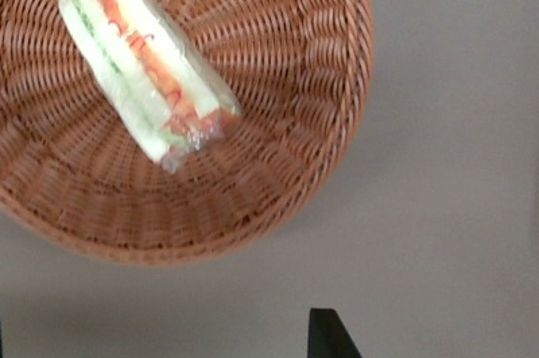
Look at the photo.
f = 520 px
If the image centre were the origin and the x-axis pointed right, would the sandwich's x value be positive or negative?
A) positive B) negative
B
Suppose a fan blew on the sandwich from the side that faces the centre of the picture. Which way would it get pushed, right or left?
A) left B) right
A
